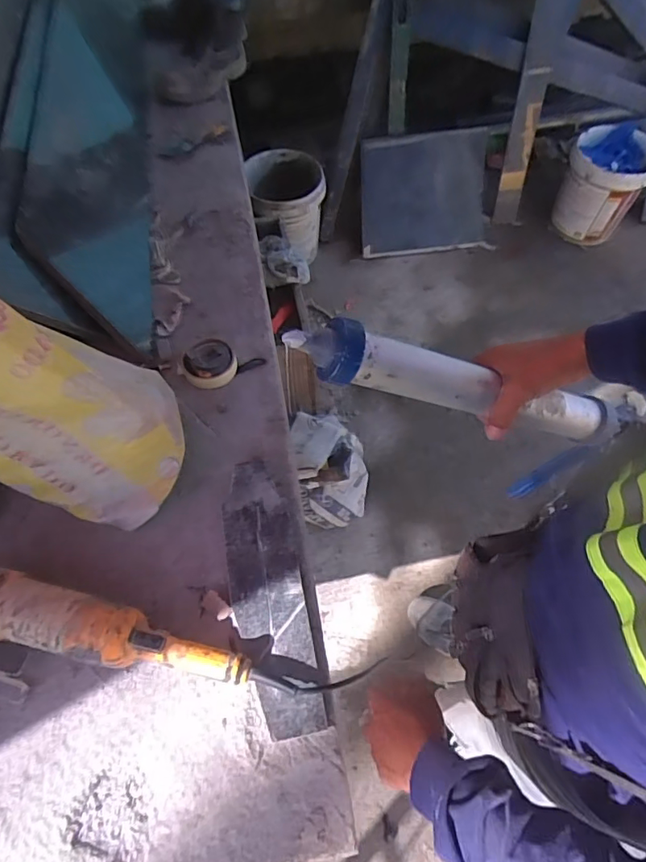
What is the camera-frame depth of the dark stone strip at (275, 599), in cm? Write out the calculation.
Edge pixels: (248, 460), (294, 738)
True size across the line of sight ≈ 34.0 cm
Size in pixels = √((294 - 248)² + (738 - 460)²) = 282 px
Focal length ≈ 500 px
Distance = focal length × true size / size in pixels = 500 × 34.0 / 282 = 60.3 cm
